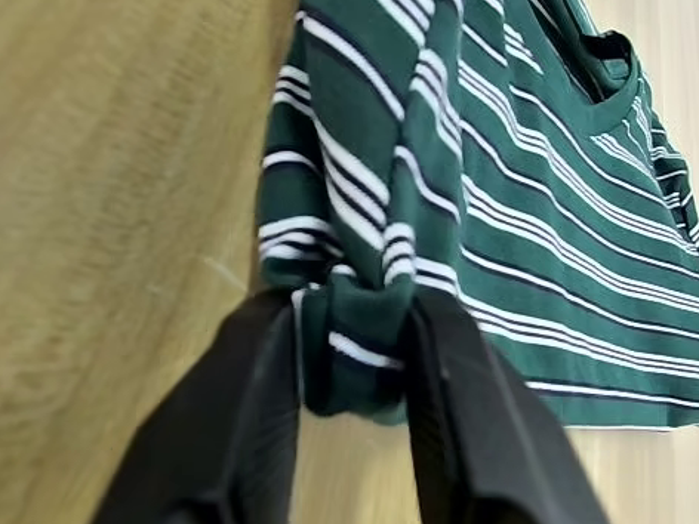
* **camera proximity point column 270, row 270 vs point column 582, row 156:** point column 270, row 270
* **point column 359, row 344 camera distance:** 8.4 centimetres
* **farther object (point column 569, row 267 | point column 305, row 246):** point column 569, row 267
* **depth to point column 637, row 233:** 26.4 centimetres
